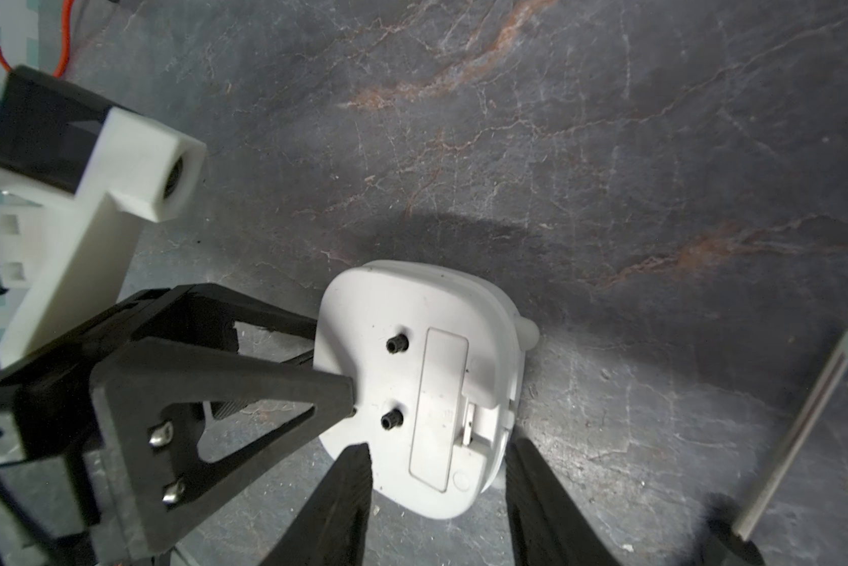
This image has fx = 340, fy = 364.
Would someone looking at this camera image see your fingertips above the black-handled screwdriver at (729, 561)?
yes
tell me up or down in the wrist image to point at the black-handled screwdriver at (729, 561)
down
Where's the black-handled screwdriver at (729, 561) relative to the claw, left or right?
right
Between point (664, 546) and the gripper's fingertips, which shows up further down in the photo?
point (664, 546)
